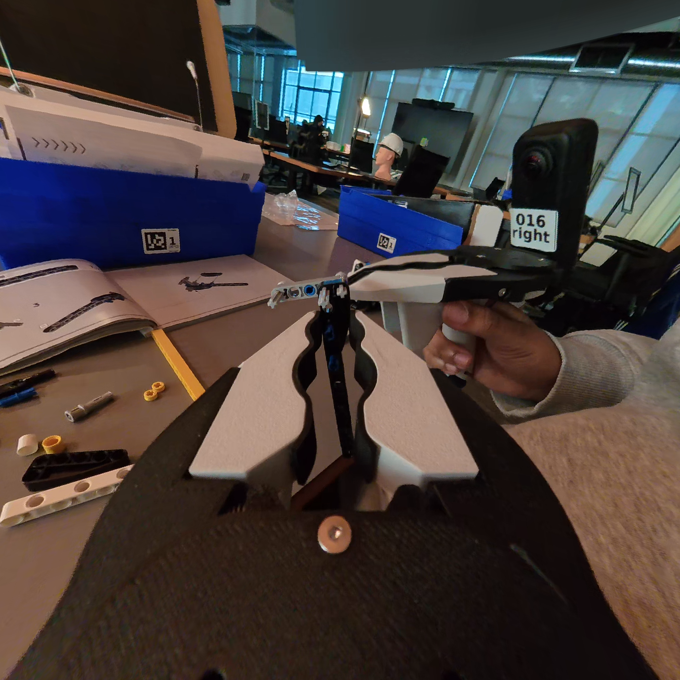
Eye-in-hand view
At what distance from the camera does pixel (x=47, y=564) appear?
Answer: 11.9 centimetres.
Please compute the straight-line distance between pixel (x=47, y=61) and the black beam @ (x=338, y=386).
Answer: 53.1 centimetres.
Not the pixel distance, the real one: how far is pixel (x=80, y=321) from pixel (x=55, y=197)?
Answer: 13.4 centimetres.
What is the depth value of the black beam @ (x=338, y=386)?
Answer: 14.8 centimetres.
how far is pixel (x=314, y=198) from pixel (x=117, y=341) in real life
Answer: 473.3 centimetres.
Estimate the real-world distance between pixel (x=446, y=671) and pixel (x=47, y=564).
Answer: 16.6 centimetres.
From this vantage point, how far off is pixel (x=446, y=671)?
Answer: 3.7 centimetres.
